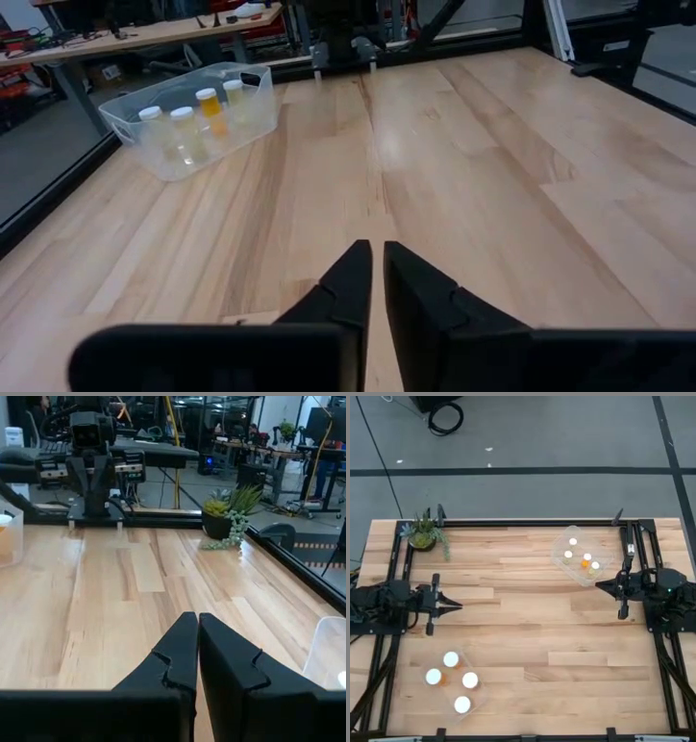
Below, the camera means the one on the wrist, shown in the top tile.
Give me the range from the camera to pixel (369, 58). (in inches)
26.8 in
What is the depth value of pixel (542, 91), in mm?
501 mm
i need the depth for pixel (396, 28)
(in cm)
307.6 cm
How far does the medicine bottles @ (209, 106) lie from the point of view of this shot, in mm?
485 mm
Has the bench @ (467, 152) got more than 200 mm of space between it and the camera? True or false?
True
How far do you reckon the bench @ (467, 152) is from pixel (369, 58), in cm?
37.2 cm
